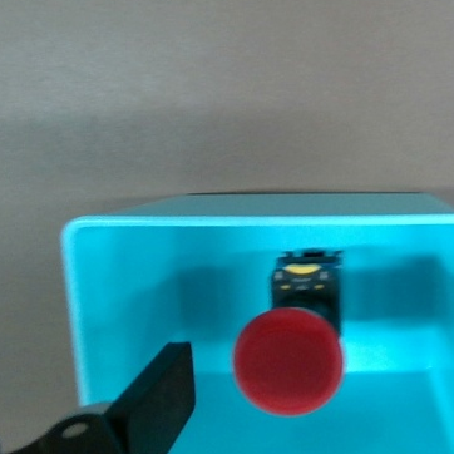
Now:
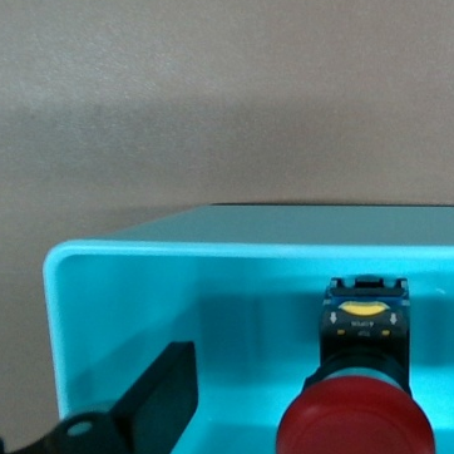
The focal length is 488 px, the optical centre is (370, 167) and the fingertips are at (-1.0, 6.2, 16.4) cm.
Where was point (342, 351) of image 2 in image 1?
[284, 299]
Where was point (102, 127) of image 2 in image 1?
[97, 133]
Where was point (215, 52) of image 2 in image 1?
[187, 73]
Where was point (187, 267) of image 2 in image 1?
[169, 239]
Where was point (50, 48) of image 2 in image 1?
[54, 71]
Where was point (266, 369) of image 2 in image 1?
[233, 327]
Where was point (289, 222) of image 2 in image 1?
[245, 204]
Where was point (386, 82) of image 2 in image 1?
[324, 95]
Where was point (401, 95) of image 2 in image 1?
[336, 106]
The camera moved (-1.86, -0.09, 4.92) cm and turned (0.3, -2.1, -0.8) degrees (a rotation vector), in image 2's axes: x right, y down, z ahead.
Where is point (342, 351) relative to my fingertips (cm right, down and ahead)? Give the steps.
Same point in image 1: (284, 299)
Lens distortion: small
Without the rotation = (284, 299) rotated by (-0.3, 2.1, 0.8) degrees = (300, 300)
Shift in y = 300 - 351 = -51 px
Pixels from centre = 300 - 167 = 133 px
Depth = (focal length * move down - pixels from centre * move ahead) / shift = (488 * (-0.09) - 133 * 4.92) / (-51) = (-43.92 - 654.36) / (-51) = -698.28 / (-51) = 13.7 cm
Right of the camera = (x - centre x) * depth / focal length = (342 - 370) * 13.7 / 488 = -0.8 cm
Down from the camera = (y - centre y) * depth / focal length = (351 - 167) * 13.7 / 488 = 5.2 cm
From the fingertips = (right, down, depth) - fingertips = (-0.8, 5.2, 13.7) - (-1.0, 6.2, 16.4) = (0.2, -1.0, -2.7) cm
Between the fingers? maybe
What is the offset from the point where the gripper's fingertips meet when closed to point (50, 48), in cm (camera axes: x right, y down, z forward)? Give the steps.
Same point in image 1: (54, 71)
Lens distortion: small
Without the rotation = (54, 71) rotated by (-0.3, 2.1, 0.8) degrees = (80, 72)
Shift in x = 80 - 50 = 30 px
Pixels from centre = 80 - 370 = -290 px
Depth = (focal length * move right - pixels from centre * move ahead) / shift = (488 * (-1.86) - (-290) * 4.92) / 30 = (-907.68 - (-1426.8)) / 30 = 519.12 / 30 = 17.3 cm
Right of the camera = (x - centre x) * depth / focal length = (50 - 370) * 17.3 / 488 = -11.3 cm
Down from the camera = (y - centre y) * depth / focal length = (48 - 167) * 17.3 / 488 = -4.2 cm
From the fingertips = (right, down, depth) - fingertips = (-11.3, -4.2, 17.3) - (-1.0, 6.2, 16.4) = (-10.3, -10.4, 0.9) cm
Between the fingers? no
